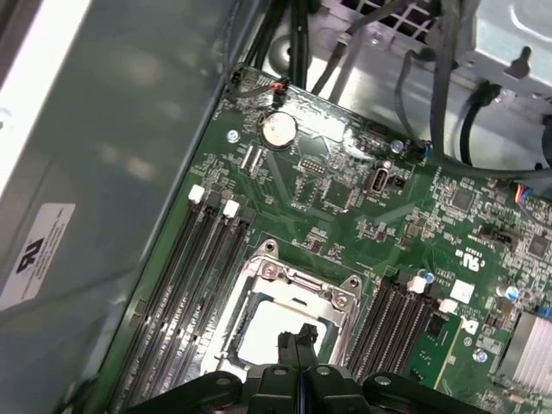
Of pixel (108, 167) and pixel (264, 97), the one sitting further away is pixel (264, 97).
Of the pair pixel (72, 335) and the green motherboard at (345, 216), the one farther out is the green motherboard at (345, 216).
The vector from pixel (170, 210) to pixel (72, 335) has a length of 8 cm.
Pixel (373, 176) sits 20 cm from the camera.
In the real scene, pixel (204, 243) and the green motherboard at (345, 216) are separated by 9 cm, point to point.
The distance from the camera to pixel (398, 254) is 21 cm.
